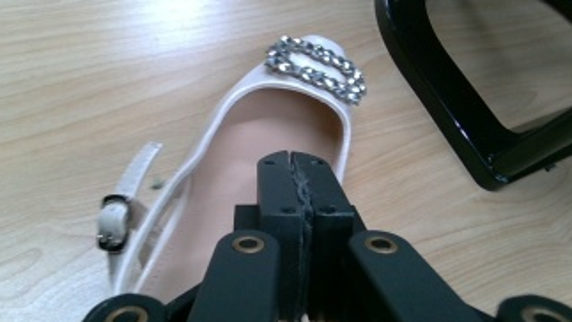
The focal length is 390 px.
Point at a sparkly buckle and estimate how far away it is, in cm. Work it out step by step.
Location: (349, 91)
Endpoints: (271, 47), (365, 88)
Span in the image = √((365 − 271)² + (88 − 47)²) = 103 px
Real span ≈ 5.7 cm
Depth = focal length × real span ÷ span in the image = 390 × 5.7 ÷ 103 = 21.6 cm
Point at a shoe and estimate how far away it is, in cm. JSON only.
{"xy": [284, 112], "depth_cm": 22.5}
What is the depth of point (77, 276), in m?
0.175
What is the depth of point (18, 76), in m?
0.212
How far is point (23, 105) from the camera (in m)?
0.205
